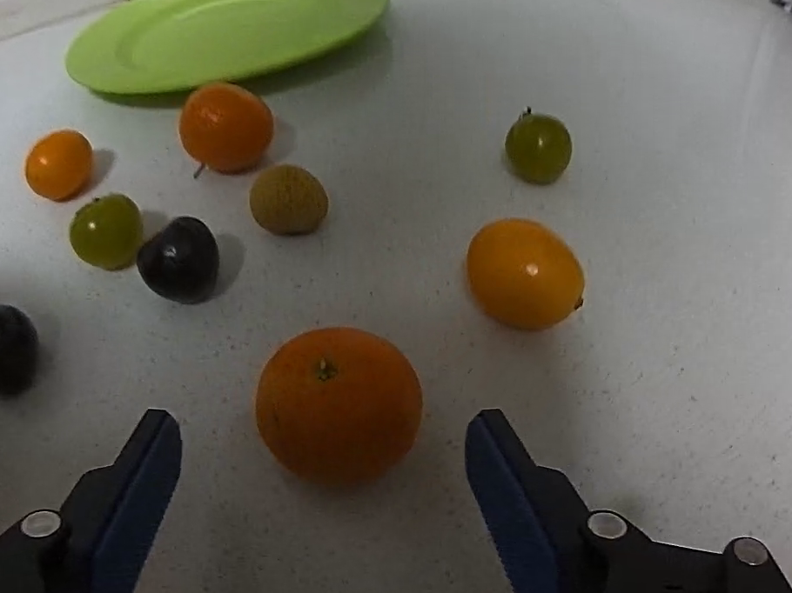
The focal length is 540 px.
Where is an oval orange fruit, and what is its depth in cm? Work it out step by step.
Position in the image: (337, 395)
Edges: (255, 406), (421, 406)
Size in the image = 421 − 255 = 166 px
True size ≈ 3.9 cm
Distance = focal length × true size / size in the image = 540 × 3.9 / 166 = 12.7 cm
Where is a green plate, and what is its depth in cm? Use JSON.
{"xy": [239, 22], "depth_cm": 34.3}
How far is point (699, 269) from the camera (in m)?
0.169
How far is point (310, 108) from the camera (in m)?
0.261
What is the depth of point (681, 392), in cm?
13.8
